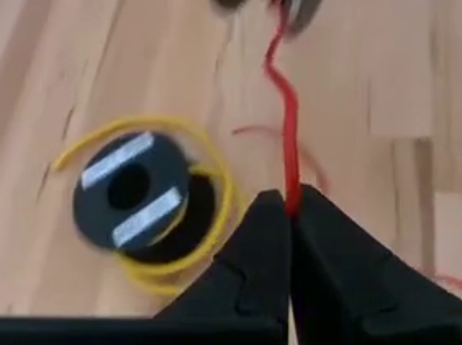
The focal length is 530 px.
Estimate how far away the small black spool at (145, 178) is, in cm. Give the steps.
Actual size ≈ 6.5 cm
Edges: (84, 236), (180, 147)
Apparent size = sqrt((180 - 84)^2 + (236 - 147)^2) = 131 px
Distance from the camera = focal length * actual size / apparent size = 530 * 6.5 / 131 = 26.3 cm
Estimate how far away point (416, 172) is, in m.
0.281
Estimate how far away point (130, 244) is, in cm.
25.4
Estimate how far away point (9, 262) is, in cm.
31.6
